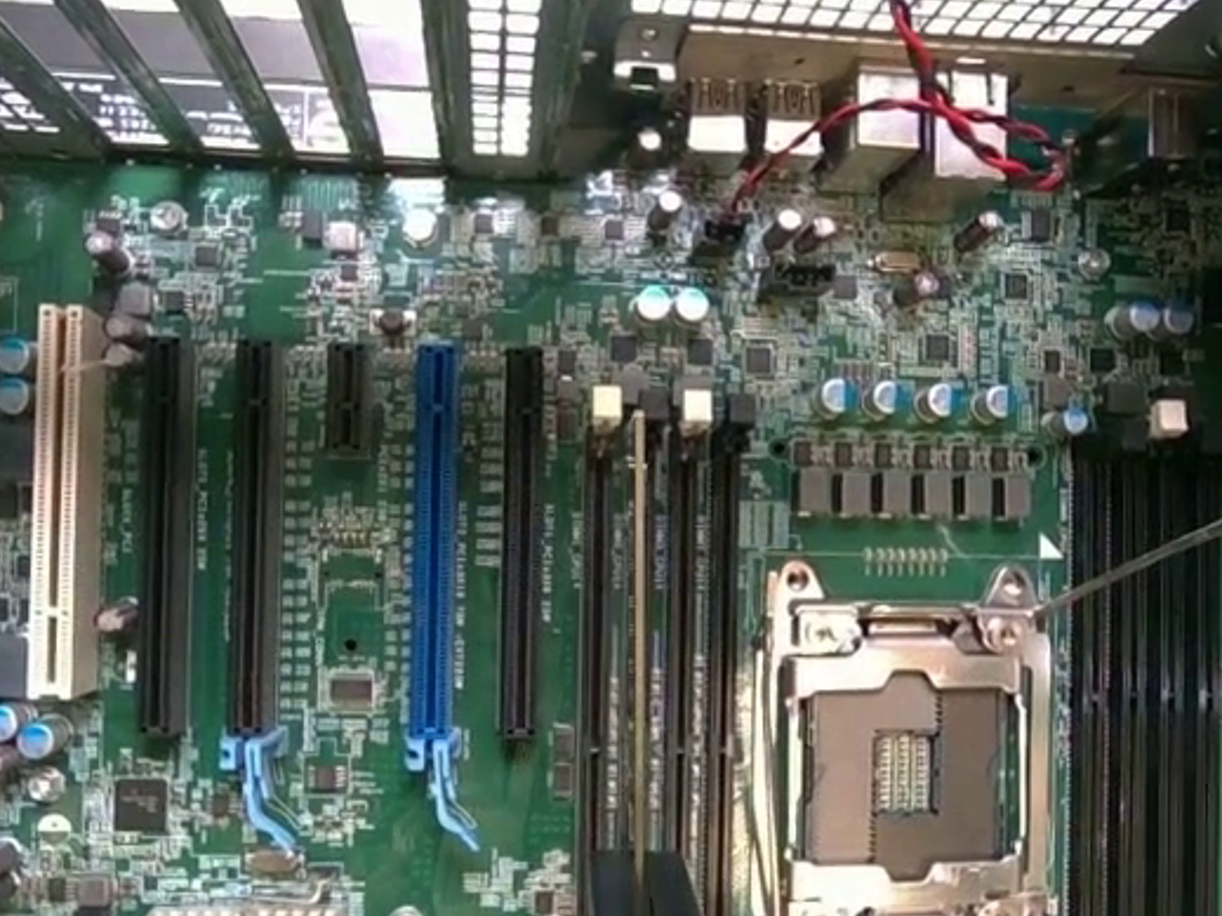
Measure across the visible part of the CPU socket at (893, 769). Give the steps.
Physical span ≈ 7.7 cm
Edge pixels: (754, 765), (1051, 774)
Span in pixels = √((1051 - 754)² + (774 - 765)²) = 297 px
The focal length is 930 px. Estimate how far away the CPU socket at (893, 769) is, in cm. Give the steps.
Distance = focal length · physical span / span in pixels = 930 · 7.7 / 297 = 24.1 cm
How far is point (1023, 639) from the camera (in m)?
0.230
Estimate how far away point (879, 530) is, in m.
0.232
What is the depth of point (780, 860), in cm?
22.5
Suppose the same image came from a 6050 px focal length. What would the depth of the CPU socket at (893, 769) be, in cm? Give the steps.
Distance = focal length · physical span / span in pixels = 6050 · 7.7 / 297 = 156.9 cm
